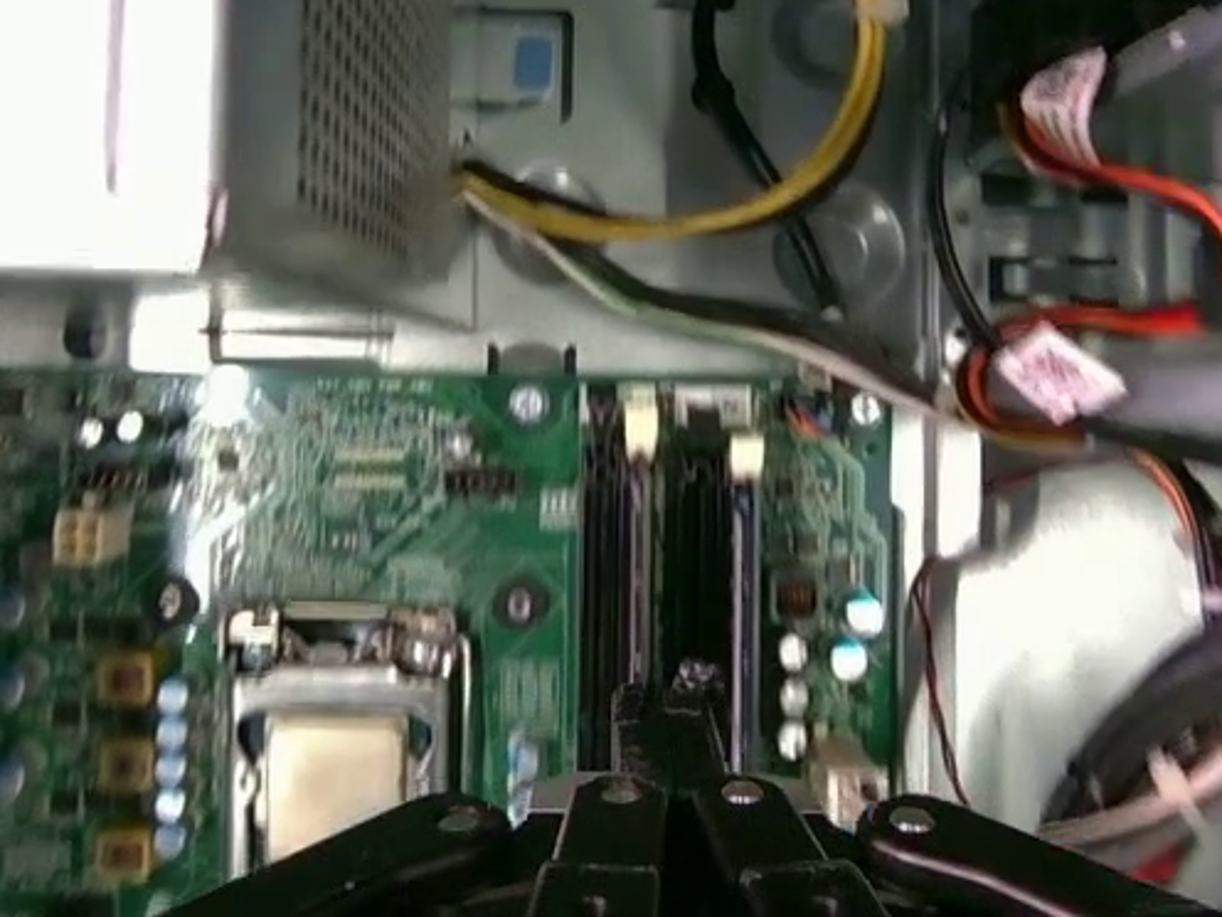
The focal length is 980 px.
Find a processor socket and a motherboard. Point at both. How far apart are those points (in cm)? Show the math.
Processor socket: pixel (351, 691), depth ≈ 20.5 cm
Motherboard: pixel (158, 629), depth ≈ 20.9 cm
Difference across the image ≈ 4.4 cm
Depth difference = 20.9 - 20.5 = 0.4 cm
Straight-line distance = √(difference across the image² + depth difference²) = √(4.4² + 0.4²) = 4.4 cm
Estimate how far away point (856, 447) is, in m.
0.213
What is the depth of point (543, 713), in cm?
21.0
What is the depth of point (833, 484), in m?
0.212
